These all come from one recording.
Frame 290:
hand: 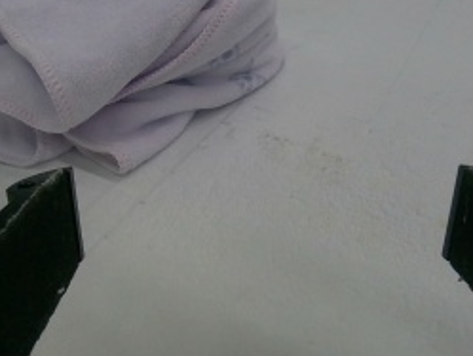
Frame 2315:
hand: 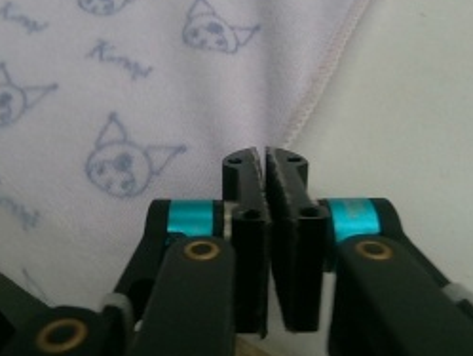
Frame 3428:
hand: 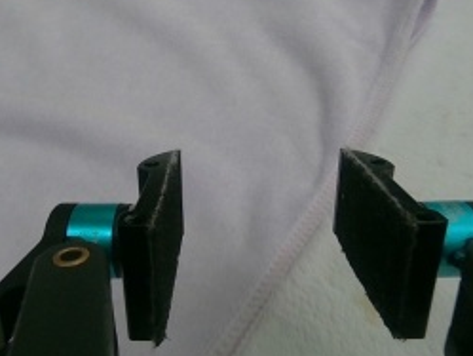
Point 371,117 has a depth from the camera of 19.9 centimetres.
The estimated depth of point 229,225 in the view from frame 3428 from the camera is 16.6 centimetres.
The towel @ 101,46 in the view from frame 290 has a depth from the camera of 18.1 centimetres.
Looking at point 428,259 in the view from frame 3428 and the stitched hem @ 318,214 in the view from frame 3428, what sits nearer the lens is point 428,259 in the view from frame 3428.
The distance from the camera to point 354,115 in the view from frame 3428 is 20.1 centimetres.
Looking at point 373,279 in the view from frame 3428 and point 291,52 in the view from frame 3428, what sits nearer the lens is point 373,279 in the view from frame 3428.
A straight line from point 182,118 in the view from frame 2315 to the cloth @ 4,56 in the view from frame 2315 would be 8.2 centimetres long.
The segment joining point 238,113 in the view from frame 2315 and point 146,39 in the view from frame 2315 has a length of 5.3 centimetres.
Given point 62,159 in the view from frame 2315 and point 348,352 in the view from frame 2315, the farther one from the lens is point 62,159 in the view from frame 2315.
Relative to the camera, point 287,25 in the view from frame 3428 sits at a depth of 25.5 centimetres.
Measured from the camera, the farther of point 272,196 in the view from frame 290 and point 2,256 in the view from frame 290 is point 272,196 in the view from frame 290.
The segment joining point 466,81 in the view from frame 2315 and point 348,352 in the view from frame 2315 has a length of 10.6 centimetres.
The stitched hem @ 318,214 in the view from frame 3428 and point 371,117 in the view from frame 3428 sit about 6.3 centimetres from each other.
